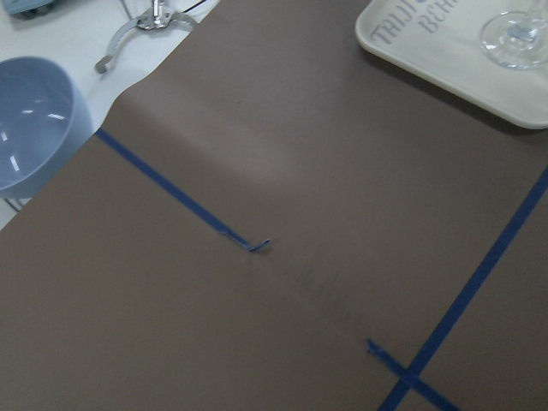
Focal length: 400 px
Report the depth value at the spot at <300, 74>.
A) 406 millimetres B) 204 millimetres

A

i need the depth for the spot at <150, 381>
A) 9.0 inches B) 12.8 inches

B

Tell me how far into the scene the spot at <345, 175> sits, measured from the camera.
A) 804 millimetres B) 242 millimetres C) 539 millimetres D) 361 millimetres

D

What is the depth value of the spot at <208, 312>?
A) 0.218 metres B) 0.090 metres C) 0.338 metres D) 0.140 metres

C

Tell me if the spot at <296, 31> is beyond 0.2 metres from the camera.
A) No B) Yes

B

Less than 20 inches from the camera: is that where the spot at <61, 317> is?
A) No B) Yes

B

